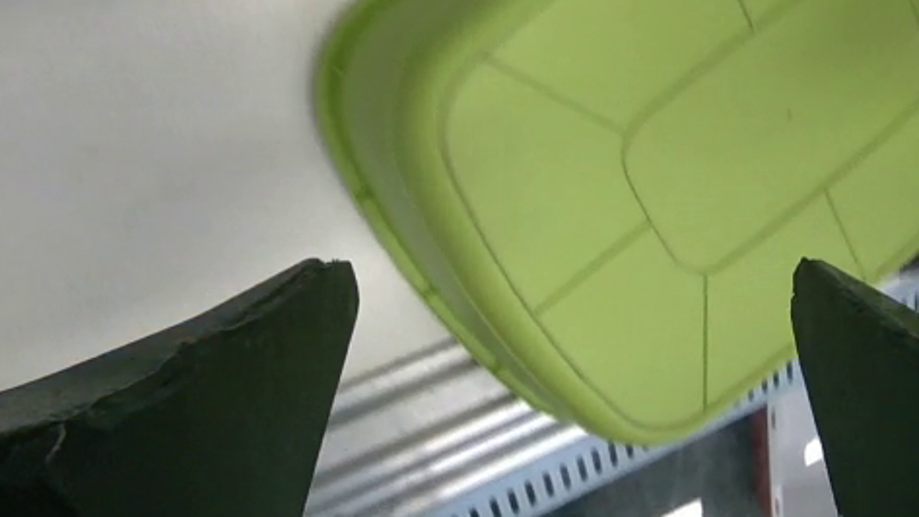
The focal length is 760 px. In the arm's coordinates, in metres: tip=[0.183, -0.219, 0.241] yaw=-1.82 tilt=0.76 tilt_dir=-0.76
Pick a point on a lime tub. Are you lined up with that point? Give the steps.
Lime tub: pixel (721, 72)
Going straight down, the gripper lands at: (398, 138)
Gap right in the image: about 0.136 m
Gap up in the image: about 0.020 m
Image right, in the arm's axes = (cos(yaw), sin(yaw)) = (cos(-1.82), sin(-1.82)) = (-0.247, -0.969)
Image up, in the arm's axes = (-sin(yaw), cos(yaw)) = (0.969, -0.247)
Move = gap right * image right + gap up * image up = 0.136 * (-0.247, -0.969) + 0.020 * (0.969, -0.247) = (-0.014, -0.137) m
Target = tip + move = (0.183, -0.219) + (-0.014, -0.137) = (0.169, -0.356) m
Length of the move = sqrt((-0.014)^2 + (-0.137)^2) = 0.138 m
Lined up (within 0.02 m)? 0.138 >= 0.02, so no
